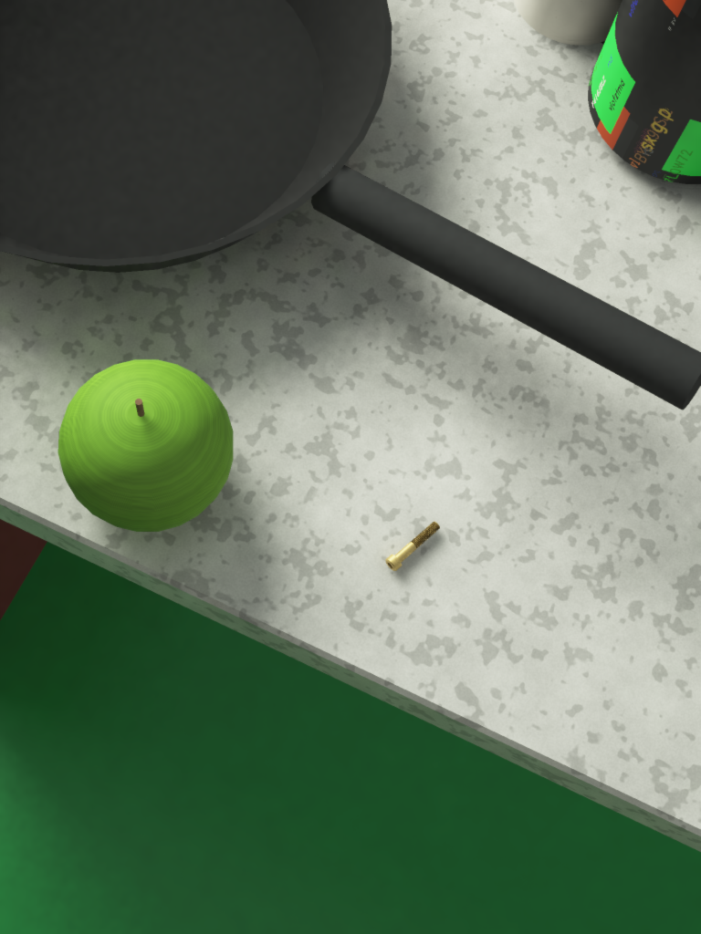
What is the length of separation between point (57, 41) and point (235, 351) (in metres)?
0.176

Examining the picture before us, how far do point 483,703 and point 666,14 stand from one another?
282 mm

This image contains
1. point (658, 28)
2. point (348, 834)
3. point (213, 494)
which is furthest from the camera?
point (348, 834)

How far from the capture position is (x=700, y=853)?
1.267 metres

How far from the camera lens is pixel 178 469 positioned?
0.406 meters

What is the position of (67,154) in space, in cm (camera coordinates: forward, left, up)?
(50.6, 12.5, 13.8)

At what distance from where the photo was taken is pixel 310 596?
44.8 centimetres

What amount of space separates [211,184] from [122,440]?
0.158 m

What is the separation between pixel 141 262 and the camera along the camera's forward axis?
444 millimetres

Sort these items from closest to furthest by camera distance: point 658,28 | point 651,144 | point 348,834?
1. point 658,28
2. point 651,144
3. point 348,834

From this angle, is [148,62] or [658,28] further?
[148,62]

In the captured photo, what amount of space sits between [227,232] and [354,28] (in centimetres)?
11.1

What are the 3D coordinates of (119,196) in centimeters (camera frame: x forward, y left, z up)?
(50.1, 10.1, 11.8)

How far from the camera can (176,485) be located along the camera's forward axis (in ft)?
1.338

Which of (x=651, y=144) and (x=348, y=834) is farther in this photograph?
(x=348, y=834)

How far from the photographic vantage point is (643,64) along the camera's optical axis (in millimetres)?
484

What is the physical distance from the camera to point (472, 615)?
1.480ft

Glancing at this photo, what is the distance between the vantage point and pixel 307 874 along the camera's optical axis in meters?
1.222

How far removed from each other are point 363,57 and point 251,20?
0.071 metres

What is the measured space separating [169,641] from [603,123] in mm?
907

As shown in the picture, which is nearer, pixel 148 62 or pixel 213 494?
pixel 213 494

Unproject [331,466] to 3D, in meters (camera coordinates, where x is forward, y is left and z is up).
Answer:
(0.469, 0.008, 0.000)

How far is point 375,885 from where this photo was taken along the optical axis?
1.224 metres
